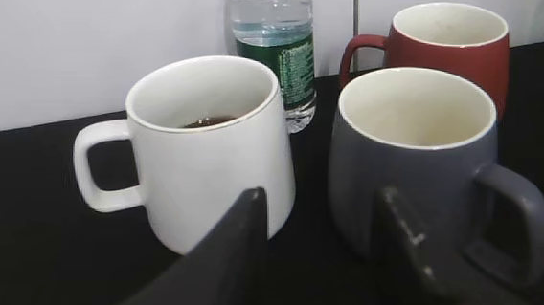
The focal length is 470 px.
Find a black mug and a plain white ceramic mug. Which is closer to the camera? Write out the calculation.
Black mug: at (416, 128), depth ≈ 27.1 cm
Plain white ceramic mug: at (194, 169), depth ≈ 22.4 cm
Compare the depths: 22.4 < 27.1
Answer: plain white ceramic mug
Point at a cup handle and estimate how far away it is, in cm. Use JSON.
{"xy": [101, 200], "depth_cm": 26.1}
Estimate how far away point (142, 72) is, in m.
0.384
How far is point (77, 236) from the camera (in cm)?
27.5
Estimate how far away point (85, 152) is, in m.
0.251
